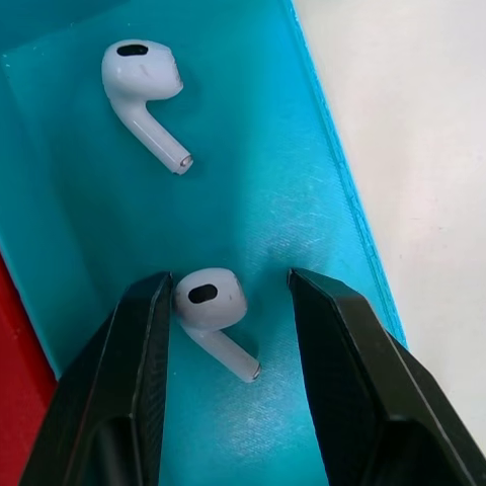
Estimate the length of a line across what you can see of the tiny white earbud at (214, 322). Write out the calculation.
True size ~ 2.6 cm
Opposite edges: (203, 269), (223, 365)
Size in the image = sqrt((223 - 203)**2 + (365 - 269)**2) = 98 px
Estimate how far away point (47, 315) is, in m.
0.077
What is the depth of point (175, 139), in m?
0.107
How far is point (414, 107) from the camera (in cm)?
10.7
